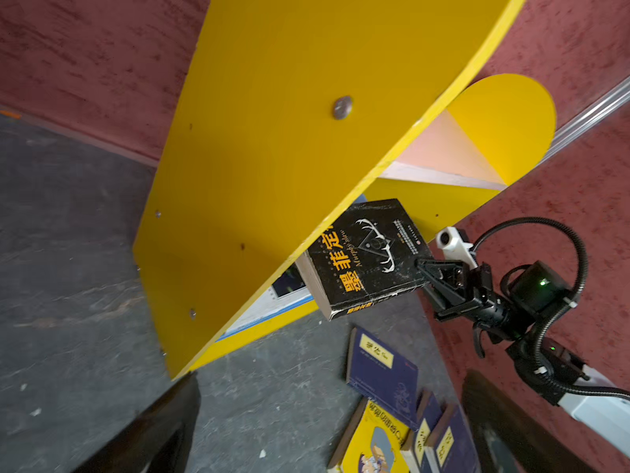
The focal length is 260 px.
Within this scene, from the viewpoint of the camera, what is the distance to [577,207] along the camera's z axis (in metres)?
0.65

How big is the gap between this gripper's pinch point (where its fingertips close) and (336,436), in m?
0.47

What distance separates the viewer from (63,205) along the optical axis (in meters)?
0.42

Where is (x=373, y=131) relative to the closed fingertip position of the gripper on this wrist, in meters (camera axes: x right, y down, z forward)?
(0.025, -0.101, 0.041)

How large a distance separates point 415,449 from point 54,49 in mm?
885

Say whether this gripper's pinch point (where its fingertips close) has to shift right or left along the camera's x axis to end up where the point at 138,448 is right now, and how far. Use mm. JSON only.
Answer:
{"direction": "left", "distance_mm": 49}

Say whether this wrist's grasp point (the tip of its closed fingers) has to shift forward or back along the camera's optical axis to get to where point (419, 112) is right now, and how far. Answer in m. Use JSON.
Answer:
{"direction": "forward", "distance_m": 0.024}

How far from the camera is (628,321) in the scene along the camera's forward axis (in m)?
0.54

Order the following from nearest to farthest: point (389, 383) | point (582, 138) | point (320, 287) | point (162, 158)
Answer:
point (320, 287) < point (162, 158) < point (389, 383) < point (582, 138)

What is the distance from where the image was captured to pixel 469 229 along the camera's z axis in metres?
0.87

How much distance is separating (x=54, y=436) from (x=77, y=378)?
2.05 inches

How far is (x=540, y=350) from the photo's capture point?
351 millimetres

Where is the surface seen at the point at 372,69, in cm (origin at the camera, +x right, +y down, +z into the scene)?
(2.9, -7.8, 13.2)

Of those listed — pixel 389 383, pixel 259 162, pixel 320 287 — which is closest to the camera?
pixel 259 162

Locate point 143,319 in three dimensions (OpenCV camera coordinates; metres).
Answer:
(-0.245, 0.112, 0.399)

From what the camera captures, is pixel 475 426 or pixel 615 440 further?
pixel 615 440

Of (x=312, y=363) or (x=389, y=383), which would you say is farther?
(x=389, y=383)

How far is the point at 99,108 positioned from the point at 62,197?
168mm

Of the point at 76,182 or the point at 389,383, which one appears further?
the point at 389,383

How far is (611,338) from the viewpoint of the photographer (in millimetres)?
561

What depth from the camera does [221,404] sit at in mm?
398

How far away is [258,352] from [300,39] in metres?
0.44

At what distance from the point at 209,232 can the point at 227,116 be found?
0.335 ft

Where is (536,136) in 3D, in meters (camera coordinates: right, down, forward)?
(0.401, -0.169, 0.454)

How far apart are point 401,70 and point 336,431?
0.53 metres

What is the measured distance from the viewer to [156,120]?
0.52 m

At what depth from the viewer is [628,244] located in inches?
22.35
